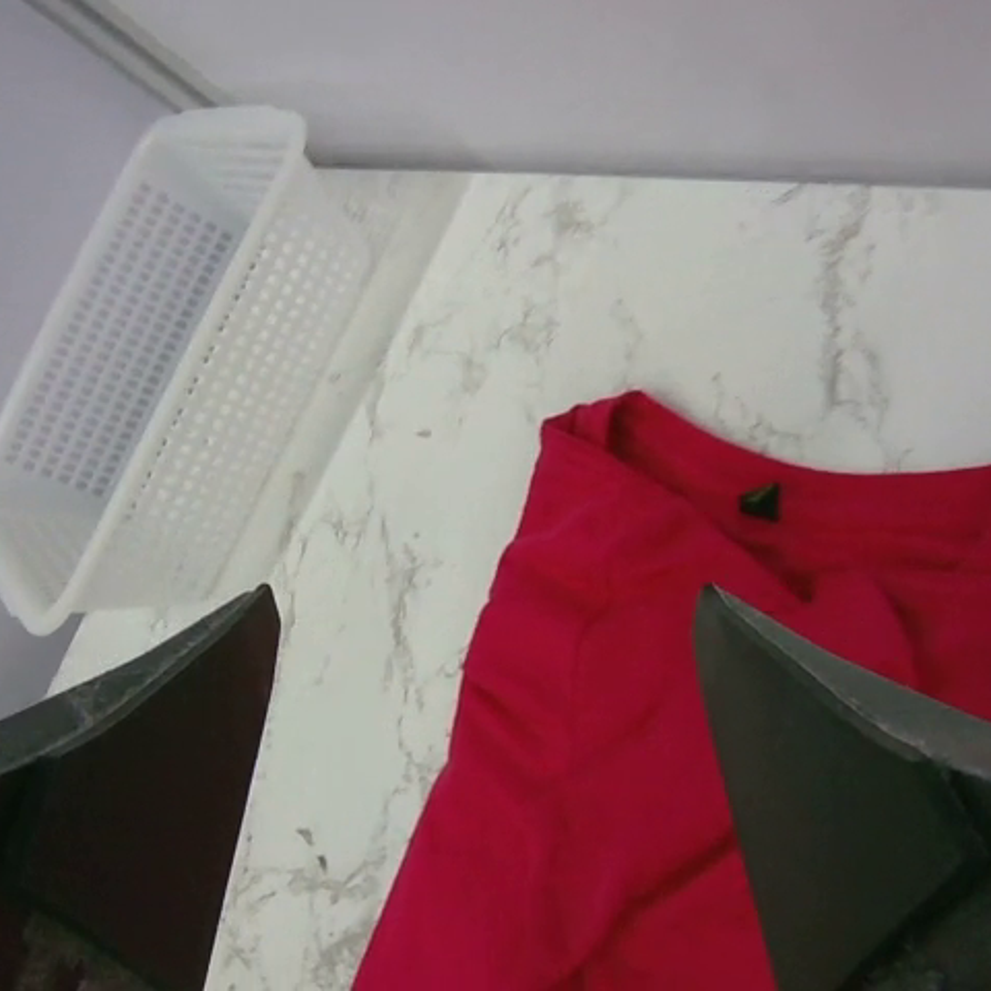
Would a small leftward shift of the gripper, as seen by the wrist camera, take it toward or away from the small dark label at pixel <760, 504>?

away from

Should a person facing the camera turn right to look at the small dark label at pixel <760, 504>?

no

